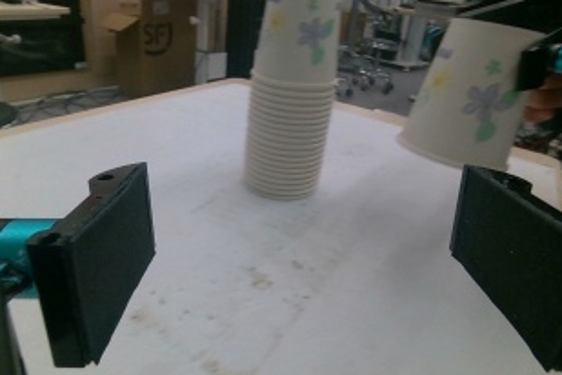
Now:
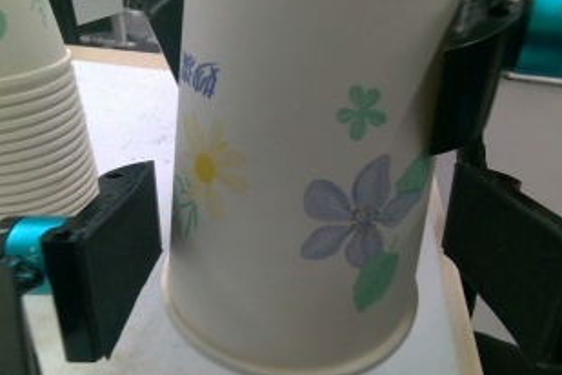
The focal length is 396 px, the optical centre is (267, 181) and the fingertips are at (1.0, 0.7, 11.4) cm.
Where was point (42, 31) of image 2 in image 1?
[333, 63]
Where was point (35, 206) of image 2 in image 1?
[290, 166]
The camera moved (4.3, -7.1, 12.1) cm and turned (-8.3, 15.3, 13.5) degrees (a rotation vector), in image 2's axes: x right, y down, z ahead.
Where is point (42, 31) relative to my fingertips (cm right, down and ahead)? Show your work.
In image 1: (333, 63)
Lens distortion: small
With the camera's turn undone = (333, 63) rotated by (8.3, -15.3, -13.5) degrees = (190, -3)
Shift in x = 190 - 42 = 148 px
Pixels from centre = 190 - 267 = -77 px
Depth = (focal length * move right - pixels from centre * move ahead) / shift = (396 * 4.3 - (-77) * 12.1) / 148 = (1702.8 - (-931.7)) / 148 = 2634.5 / 148 = 17.8 cm
Right of the camera = (x - centre x) * depth / focal length = (42 - 267) * 17.8 / 396 = -10.1 cm
Down from the camera = (y - centre y) * depth / focal length = (31 - 181) * 17.8 / 396 = -6.7 cm
Offset = (right, down, depth) - fingertips = (-10.1, -6.7, 17.8) - (1.0, 0.7, 11.4) = (-11.1, -7.4, 6.4) cm
Would the fingertips close on that exact spot? no
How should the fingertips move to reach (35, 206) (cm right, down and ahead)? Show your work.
In image 1: (290, 166)
Lens distortion: small
With the camera's turn undone = (290, 166) rotated by (8.3, -15.3, -13.5) degrees = (172, 115)
Shift in x = 172 - 35 = 137 px
Pixels from centre = 172 - 267 = -95 px
Depth = (focal length * move right - pixels from centre * move ahead) / shift = (396 * 4.3 - (-95) * 12.1) / 137 = (1702.8 - (-1149.5)) / 137 = 2852.3 / 137 = 20.8 cm
Right of the camera = (x - centre x) * depth / focal length = (35 - 267) * 20.8 / 396 = -12.2 cm
Down from the camera = (y - centre y) * depth / focal length = (206 - 181) * 20.8 / 396 = 1.3 cm
Offset = (right, down, depth) - fingertips = (-12.2, 1.3, 20.8) - (1.0, 0.7, 11.4) = (-13.2, 0.6, 9.4) cm
Would the fingertips close on that exact spot? no
